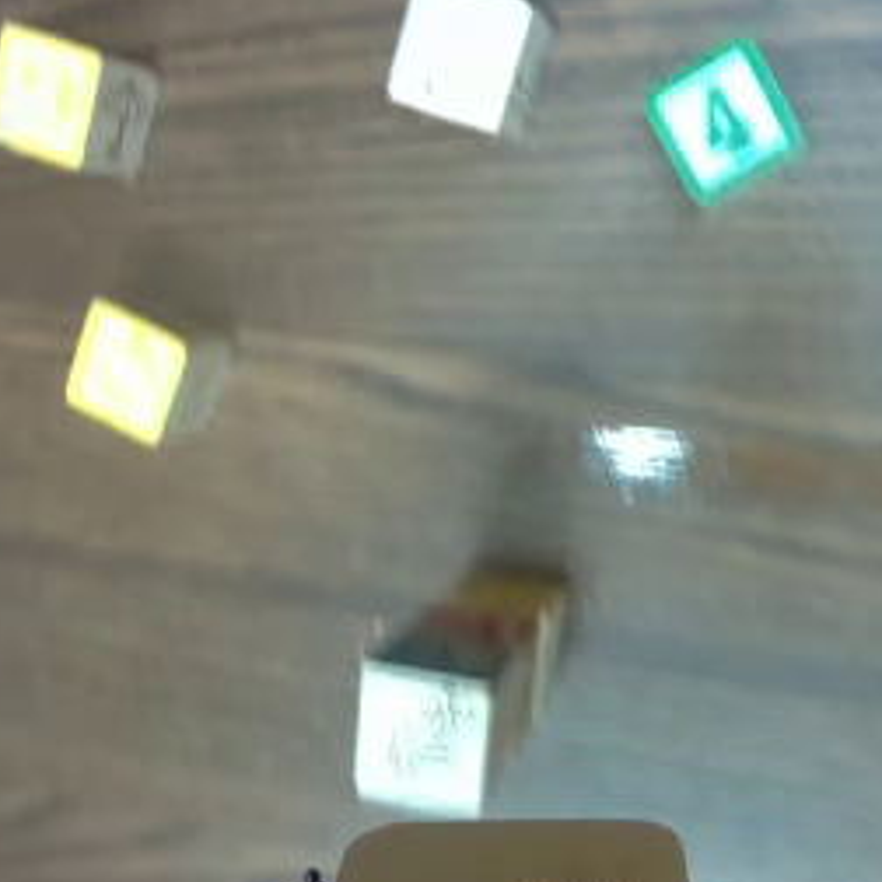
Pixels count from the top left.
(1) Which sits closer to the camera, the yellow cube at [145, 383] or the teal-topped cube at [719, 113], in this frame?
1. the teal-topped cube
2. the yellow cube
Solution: 1. the teal-topped cube
